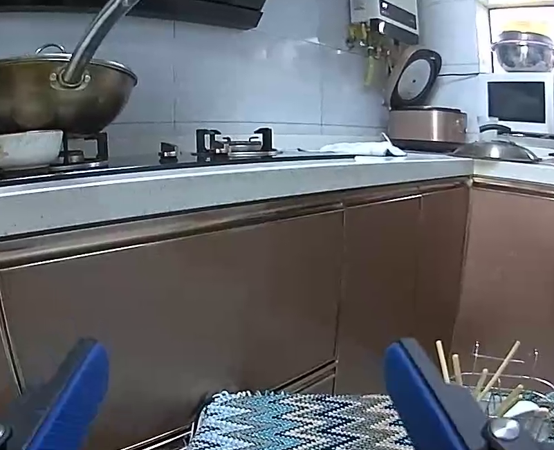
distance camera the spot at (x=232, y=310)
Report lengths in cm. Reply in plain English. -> 60.7 centimetres.
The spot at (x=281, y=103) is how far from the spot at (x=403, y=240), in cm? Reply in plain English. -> Estimated: 66.5 centimetres.
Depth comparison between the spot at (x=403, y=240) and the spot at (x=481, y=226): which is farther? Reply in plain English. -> The spot at (x=481, y=226), by depth.
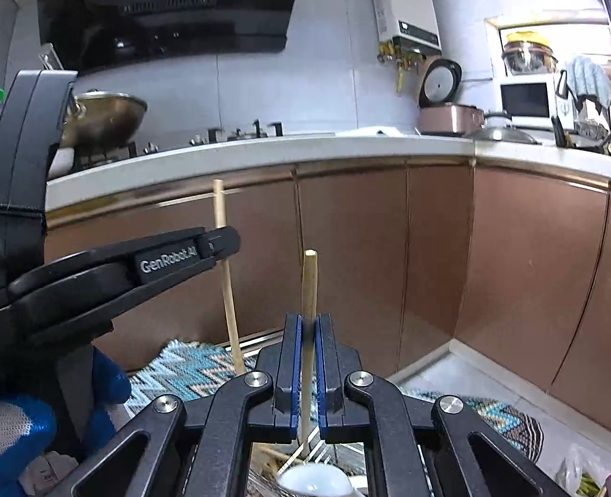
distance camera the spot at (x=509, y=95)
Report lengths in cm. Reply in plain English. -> 94.2 centimetres.
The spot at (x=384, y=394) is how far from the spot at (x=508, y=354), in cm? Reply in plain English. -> Estimated: 98.8 centimetres.
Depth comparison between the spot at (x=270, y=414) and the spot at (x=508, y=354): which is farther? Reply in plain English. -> The spot at (x=508, y=354), by depth.
